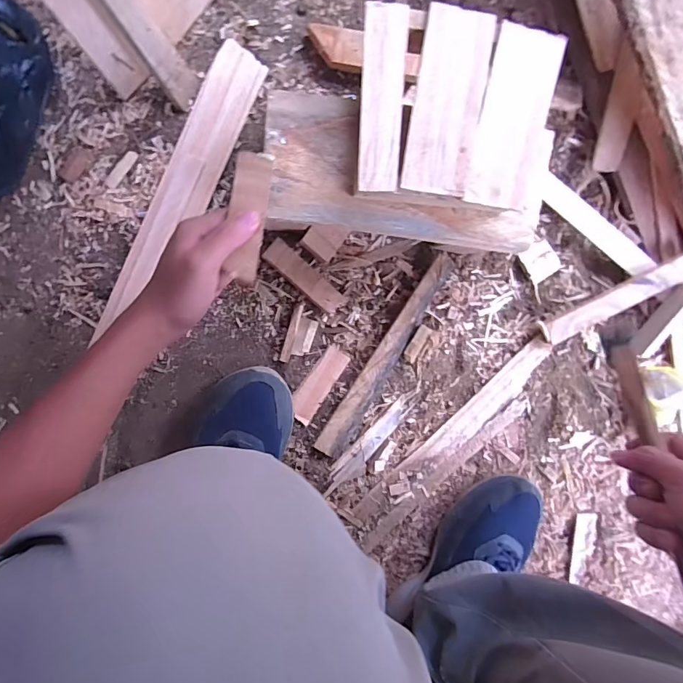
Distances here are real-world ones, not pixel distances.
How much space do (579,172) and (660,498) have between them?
0.404 metres

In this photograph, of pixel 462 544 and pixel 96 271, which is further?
pixel 462 544

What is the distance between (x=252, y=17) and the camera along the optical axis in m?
0.485

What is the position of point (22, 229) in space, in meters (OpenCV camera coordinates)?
(-0.371, -0.129, 0.465)

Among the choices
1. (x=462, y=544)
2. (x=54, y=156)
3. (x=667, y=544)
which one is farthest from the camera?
(x=462, y=544)

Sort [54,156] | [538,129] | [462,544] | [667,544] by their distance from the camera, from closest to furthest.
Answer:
[667,544] < [538,129] < [54,156] < [462,544]

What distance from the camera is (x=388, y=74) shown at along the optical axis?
365 millimetres

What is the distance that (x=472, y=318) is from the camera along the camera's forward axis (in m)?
0.570

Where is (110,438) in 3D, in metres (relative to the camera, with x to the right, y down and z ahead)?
(-0.288, 0.121, 0.504)

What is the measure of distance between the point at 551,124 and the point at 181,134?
45.1cm

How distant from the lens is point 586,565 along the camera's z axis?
2.017 ft

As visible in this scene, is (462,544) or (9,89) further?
(462,544)

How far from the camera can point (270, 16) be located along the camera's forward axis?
48.6cm

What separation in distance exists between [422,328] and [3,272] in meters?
0.504

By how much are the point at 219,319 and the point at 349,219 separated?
0.207 meters

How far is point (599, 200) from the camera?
59.0 centimetres

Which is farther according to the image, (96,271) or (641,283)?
(641,283)

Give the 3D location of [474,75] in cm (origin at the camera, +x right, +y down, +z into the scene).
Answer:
(10.9, -22.3, 37.5)

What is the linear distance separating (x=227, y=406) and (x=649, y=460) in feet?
1.324

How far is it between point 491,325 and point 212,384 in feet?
1.204

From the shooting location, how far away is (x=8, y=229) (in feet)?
1.519

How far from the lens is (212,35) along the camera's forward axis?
480 millimetres

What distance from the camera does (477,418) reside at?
578 millimetres
